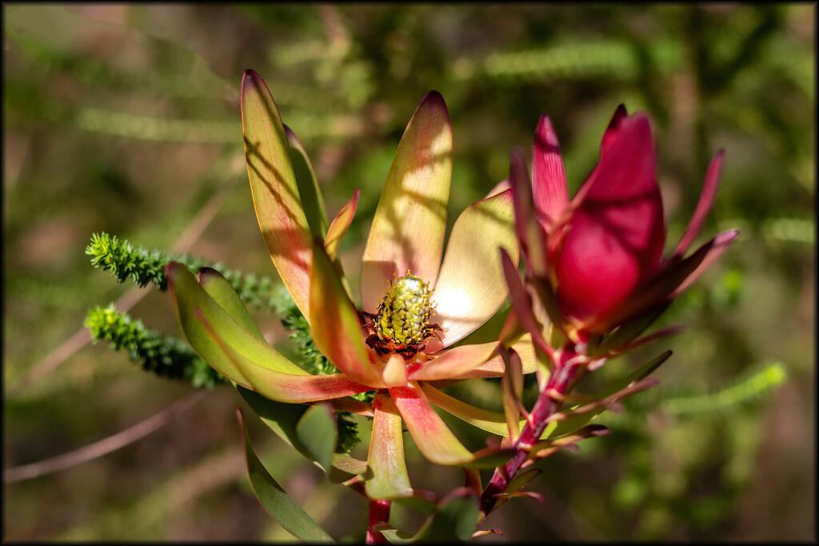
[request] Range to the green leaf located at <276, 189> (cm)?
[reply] 18.8 centimeters
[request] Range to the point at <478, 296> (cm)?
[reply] 19.9 centimeters
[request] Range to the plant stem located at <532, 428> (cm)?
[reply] 16.4 centimeters
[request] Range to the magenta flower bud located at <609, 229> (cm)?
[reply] 15.1 centimeters
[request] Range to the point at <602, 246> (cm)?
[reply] 15.2 centimeters
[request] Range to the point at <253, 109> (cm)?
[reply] 18.7 centimeters
